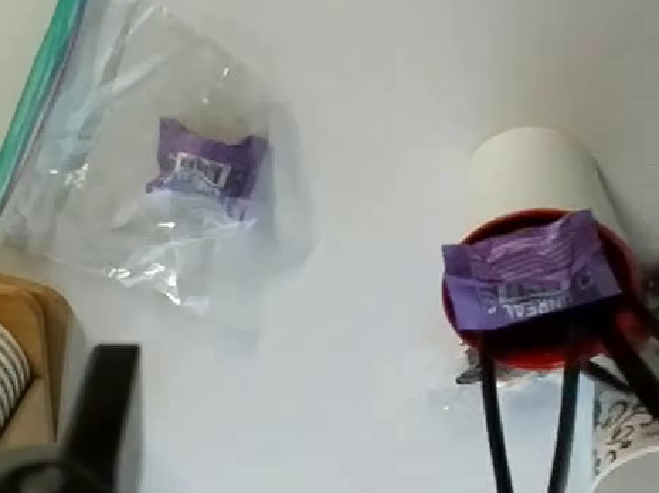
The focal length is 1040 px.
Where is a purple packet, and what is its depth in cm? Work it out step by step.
Pixel: (532, 271)
Edges: (446, 293), (603, 254)
Apparent span = sqrt((603 - 446)^2 + (293 - 254)^2) = 162 px
Real span: about 7.0 cm
Distance from the camera = focal length * real span / apparent span = 1040 * 7.0 / 162 = 44.9 cm
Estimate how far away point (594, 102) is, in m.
0.536
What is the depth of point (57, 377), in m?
0.692
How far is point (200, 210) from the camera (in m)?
0.605
